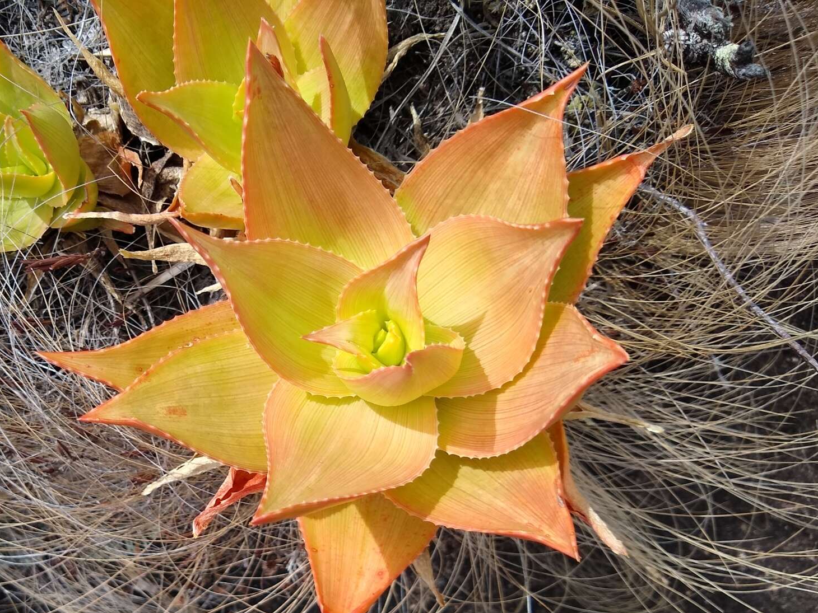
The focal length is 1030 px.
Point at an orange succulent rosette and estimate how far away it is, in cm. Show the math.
Pixel: (389, 338)
Opposite edges: (196, 527), (683, 132)
Size in pixels = √((683 - 196)² + (527 - 132)²) = 627 px
Real size ≈ 27.0 cm
Distance = focal length · real size / size in pixels = 1030 · 27.0 / 627 = 44.4 cm
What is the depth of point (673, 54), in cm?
54.4
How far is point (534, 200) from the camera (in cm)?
43.6
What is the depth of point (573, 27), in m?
0.555
